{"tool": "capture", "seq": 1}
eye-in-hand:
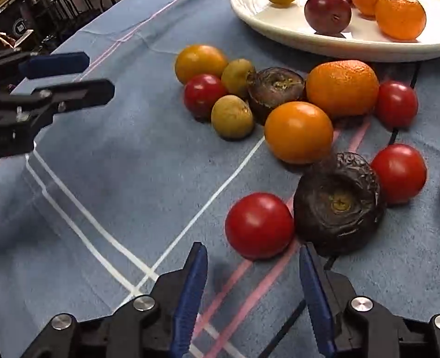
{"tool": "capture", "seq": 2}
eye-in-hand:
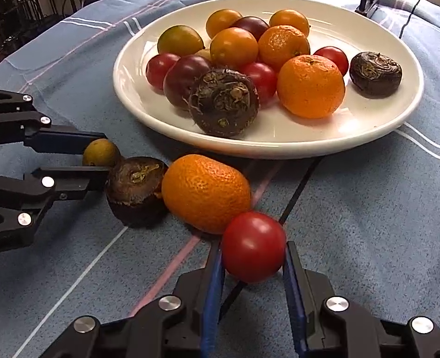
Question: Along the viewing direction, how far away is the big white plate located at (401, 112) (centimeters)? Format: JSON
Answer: {"value_cm": 14.4}

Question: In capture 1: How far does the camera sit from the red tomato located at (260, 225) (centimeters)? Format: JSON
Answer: {"value_cm": 11.9}

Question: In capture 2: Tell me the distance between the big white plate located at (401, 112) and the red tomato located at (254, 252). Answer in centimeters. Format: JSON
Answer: {"value_cm": 12.3}

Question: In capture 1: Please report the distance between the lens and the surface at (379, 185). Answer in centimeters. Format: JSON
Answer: {"value_cm": 10.9}

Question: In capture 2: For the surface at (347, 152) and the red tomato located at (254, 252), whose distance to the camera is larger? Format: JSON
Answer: {"value": "surface at (347, 152)"}

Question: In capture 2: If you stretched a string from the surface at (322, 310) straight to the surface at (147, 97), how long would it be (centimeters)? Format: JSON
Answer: {"value_cm": 18.8}

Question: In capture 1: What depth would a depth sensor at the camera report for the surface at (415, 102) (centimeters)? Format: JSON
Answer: {"value_cm": 13.5}

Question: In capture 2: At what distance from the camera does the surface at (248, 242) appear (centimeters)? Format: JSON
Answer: {"value_cm": 11.0}

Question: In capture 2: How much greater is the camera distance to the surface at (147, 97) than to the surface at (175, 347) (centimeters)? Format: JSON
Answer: {"value_cm": 14.3}

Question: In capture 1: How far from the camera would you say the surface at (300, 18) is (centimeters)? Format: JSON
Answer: {"value_cm": 23.5}

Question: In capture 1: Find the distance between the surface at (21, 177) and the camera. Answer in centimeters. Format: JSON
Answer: {"value_cm": 22.8}

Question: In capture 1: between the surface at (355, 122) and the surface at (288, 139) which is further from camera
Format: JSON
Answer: {"value": "surface at (355, 122)"}

